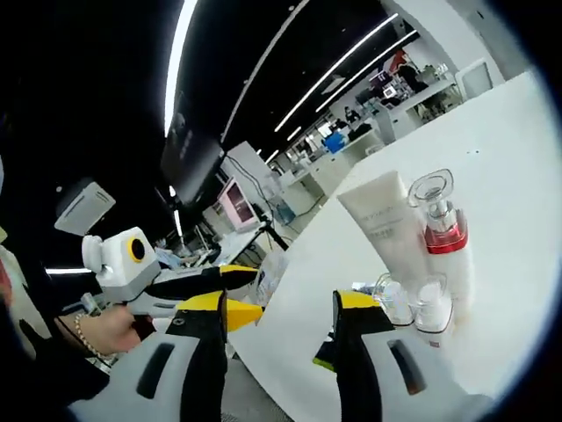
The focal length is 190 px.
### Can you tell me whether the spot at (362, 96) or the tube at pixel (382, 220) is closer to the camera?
the tube at pixel (382, 220)

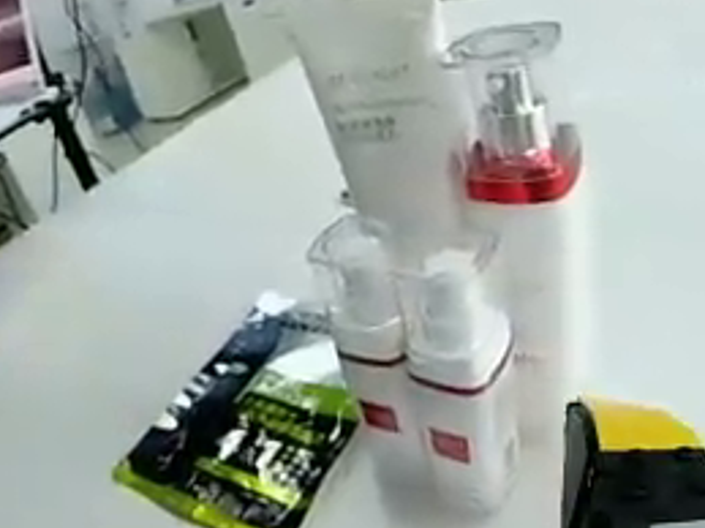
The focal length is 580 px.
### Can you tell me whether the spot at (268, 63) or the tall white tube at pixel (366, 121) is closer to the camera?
the tall white tube at pixel (366, 121)

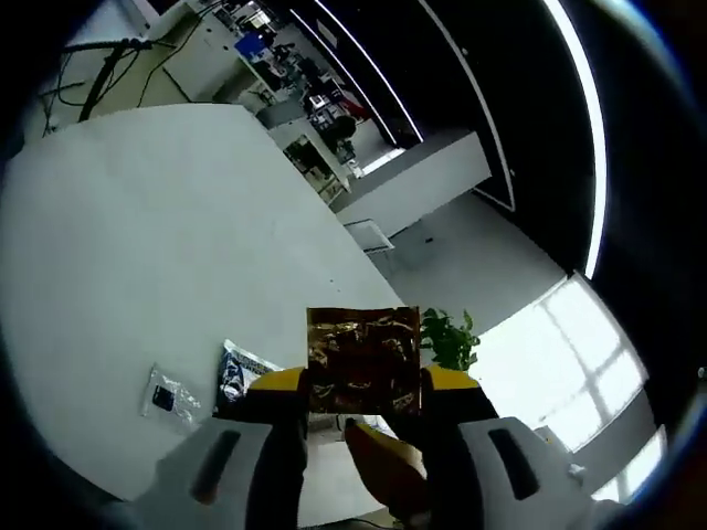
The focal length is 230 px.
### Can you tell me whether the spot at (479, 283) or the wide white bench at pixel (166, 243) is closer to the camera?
the wide white bench at pixel (166, 243)

